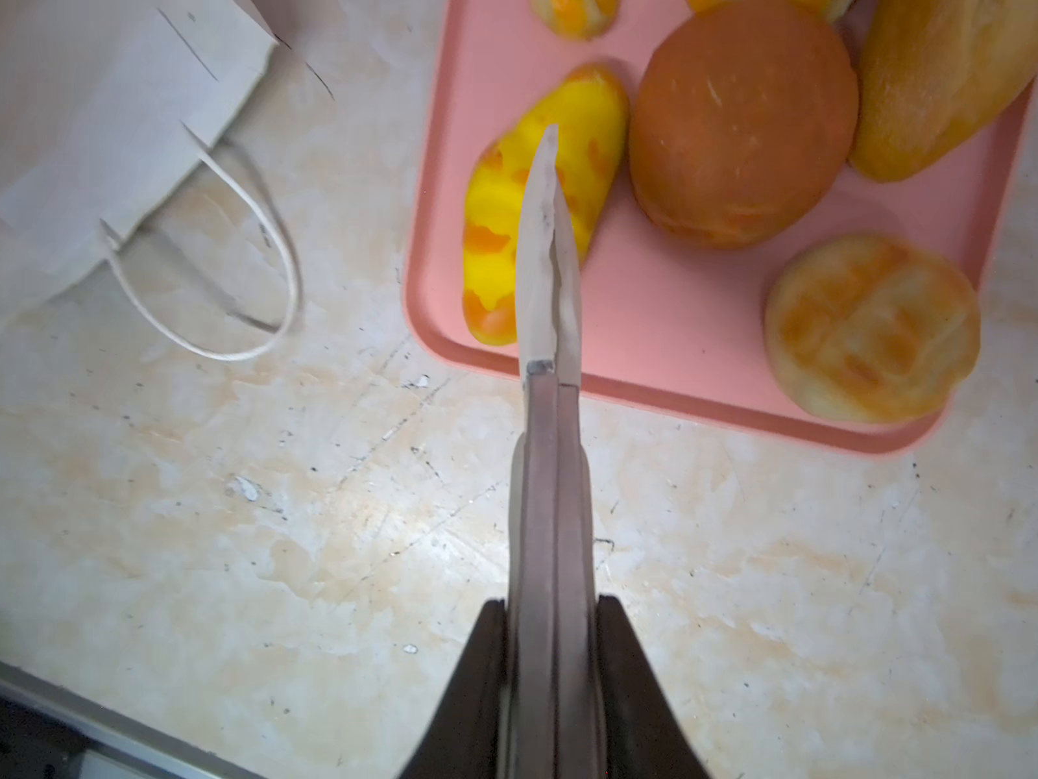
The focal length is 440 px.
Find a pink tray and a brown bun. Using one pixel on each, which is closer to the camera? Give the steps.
Pink tray: pixel (671, 301), depth ≈ 22.0 cm
Brown bun: pixel (749, 93), depth ≈ 16.6 cm
Compare the depths: 16.6 < 22.0
Closer: brown bun
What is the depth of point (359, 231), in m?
0.233
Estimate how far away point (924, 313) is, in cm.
16.7
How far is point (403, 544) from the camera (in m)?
0.243
